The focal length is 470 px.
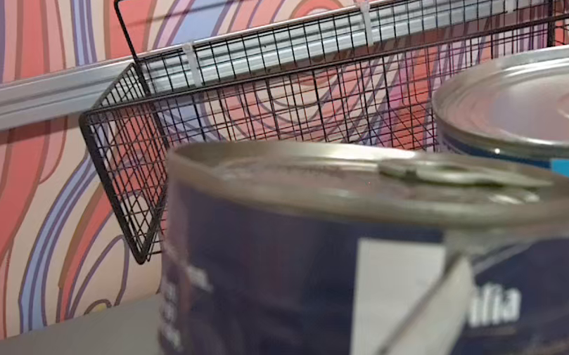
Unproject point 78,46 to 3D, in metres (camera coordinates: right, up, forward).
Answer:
(-0.173, 0.107, 0.432)

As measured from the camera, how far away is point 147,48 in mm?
437

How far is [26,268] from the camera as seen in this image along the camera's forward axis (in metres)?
0.500

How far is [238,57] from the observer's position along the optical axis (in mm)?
399

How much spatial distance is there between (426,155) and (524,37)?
1.340ft

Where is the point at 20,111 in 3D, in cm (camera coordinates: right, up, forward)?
(-20.5, 5.0, 40.8)

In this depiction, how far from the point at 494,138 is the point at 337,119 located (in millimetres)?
364

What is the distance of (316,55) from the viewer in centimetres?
40.3

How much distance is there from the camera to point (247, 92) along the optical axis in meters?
0.455

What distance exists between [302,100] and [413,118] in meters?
0.117

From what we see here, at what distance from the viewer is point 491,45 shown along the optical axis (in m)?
0.435

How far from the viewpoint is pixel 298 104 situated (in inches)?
18.15

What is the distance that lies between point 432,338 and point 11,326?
0.558 meters

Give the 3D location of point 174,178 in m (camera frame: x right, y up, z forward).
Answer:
(-0.015, 0.000, 0.070)

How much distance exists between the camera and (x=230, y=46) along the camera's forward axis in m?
0.394

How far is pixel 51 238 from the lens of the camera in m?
0.491
